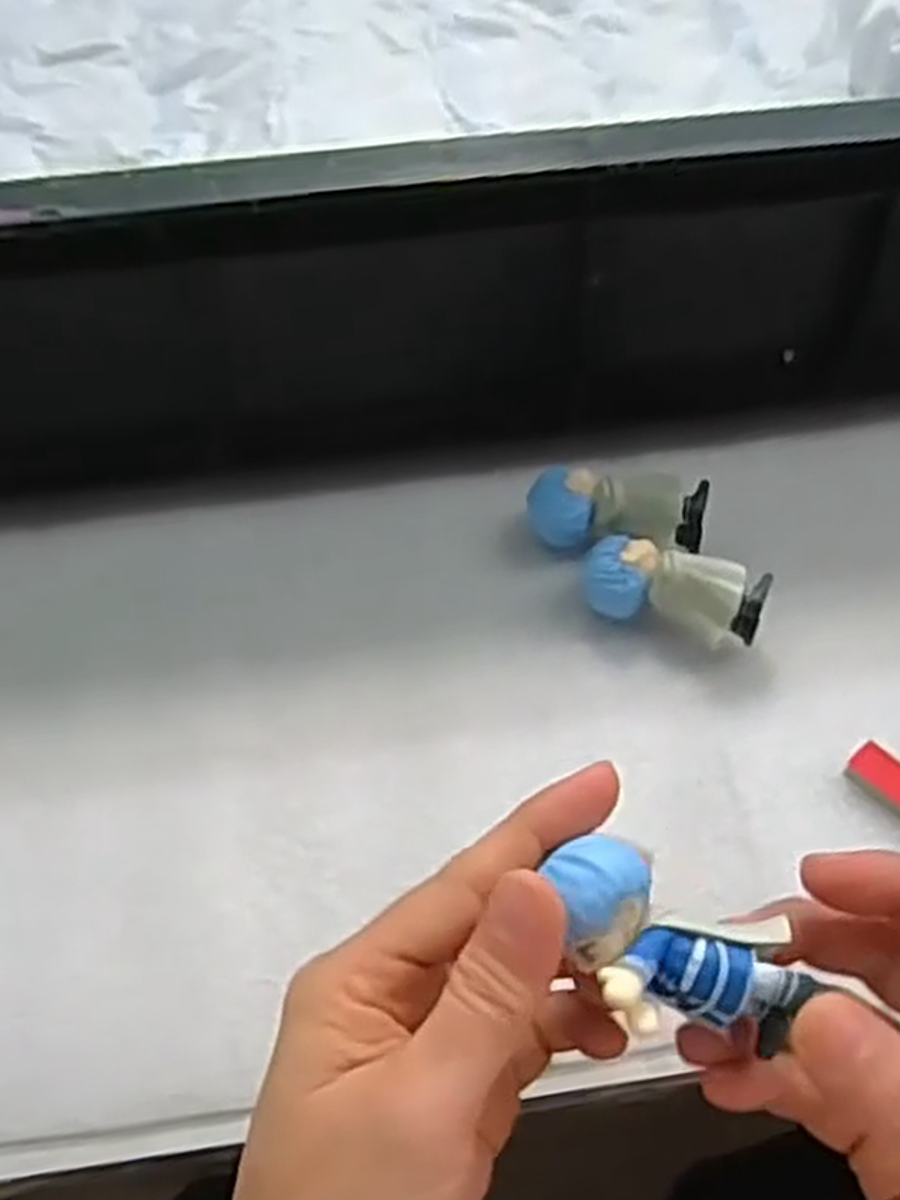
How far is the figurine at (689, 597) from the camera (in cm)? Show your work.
Endpoints: (583, 570), (763, 611)
True span ≈ 6.2 cm
Span in pixels = √((763 - 583)² + (611 - 570)²) = 185 px
Focal length ≈ 1180 px
Distance from the camera = focal length · true span / span in pixels = 1180 · 6.2 / 185 = 39.5 cm
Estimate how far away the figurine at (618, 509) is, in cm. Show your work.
Endpoints: (526, 509), (706, 509)
True span ≈ 6.4 cm
Span in pixels = 706 - 526 = 180 px
Distance from the camera = focal length · true span / span in pixels = 1180 · 6.4 / 180 = 42.0 cm
